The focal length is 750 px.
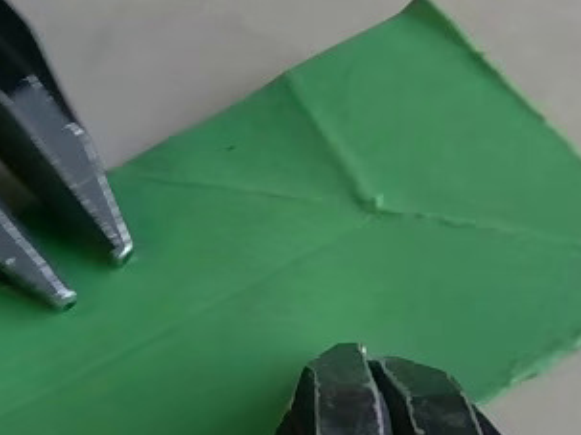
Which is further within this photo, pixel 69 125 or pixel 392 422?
pixel 69 125

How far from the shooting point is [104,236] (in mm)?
118

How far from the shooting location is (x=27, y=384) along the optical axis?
110mm

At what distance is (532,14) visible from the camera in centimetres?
15.0

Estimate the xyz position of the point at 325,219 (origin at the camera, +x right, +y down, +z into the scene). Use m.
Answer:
(0.006, 0.000, 0.122)

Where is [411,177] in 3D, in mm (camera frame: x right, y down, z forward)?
(20, -7, 125)

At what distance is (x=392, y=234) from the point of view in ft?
0.39

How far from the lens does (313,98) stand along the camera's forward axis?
0.453 ft

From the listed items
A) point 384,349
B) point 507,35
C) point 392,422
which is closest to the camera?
point 392,422

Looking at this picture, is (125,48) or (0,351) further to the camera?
(125,48)

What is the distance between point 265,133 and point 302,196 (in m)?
0.02

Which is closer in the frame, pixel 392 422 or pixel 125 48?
pixel 392 422

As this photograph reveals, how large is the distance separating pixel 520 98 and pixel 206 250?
0.06 metres

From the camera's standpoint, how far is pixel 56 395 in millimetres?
108

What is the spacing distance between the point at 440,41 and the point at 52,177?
0.08 m

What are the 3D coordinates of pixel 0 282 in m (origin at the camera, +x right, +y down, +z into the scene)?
(-0.046, 0.010, 0.120)

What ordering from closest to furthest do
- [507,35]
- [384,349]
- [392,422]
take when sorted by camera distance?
[392,422] → [384,349] → [507,35]

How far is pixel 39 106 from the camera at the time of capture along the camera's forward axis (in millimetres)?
117

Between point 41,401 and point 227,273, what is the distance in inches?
1.32

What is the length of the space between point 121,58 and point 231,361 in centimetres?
7.3

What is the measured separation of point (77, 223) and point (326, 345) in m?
0.04

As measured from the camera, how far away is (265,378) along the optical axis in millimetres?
107

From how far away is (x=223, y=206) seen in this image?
0.13 m
